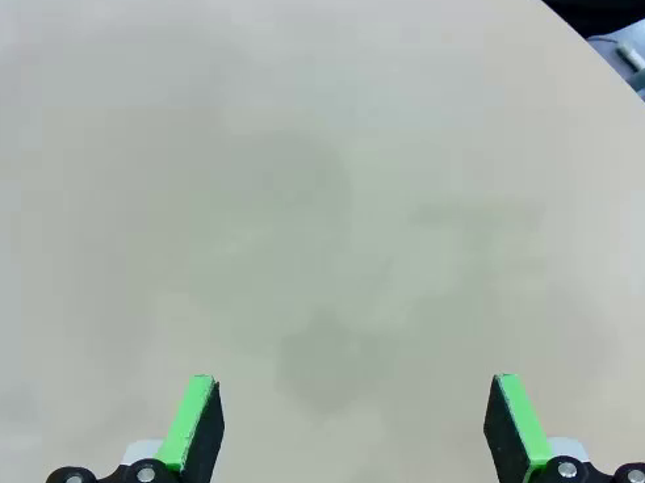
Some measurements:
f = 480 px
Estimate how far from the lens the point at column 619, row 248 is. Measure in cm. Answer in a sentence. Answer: The z-distance from the camera to the point at column 619, row 248 is 29.7 centimetres.
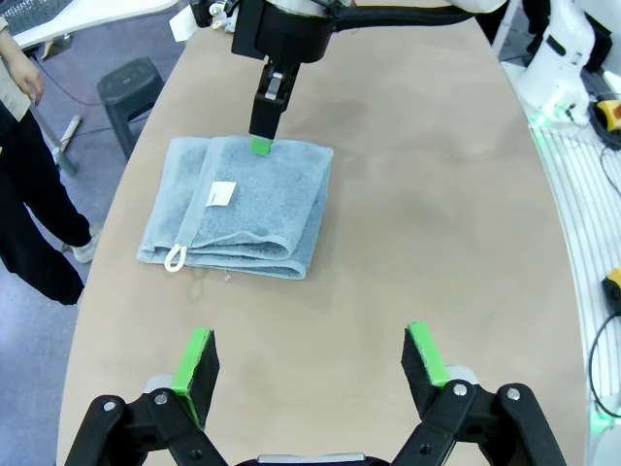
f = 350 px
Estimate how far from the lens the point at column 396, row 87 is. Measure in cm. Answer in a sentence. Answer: The z-distance from the camera to the point at column 396, row 87 is 50.0 centimetres.
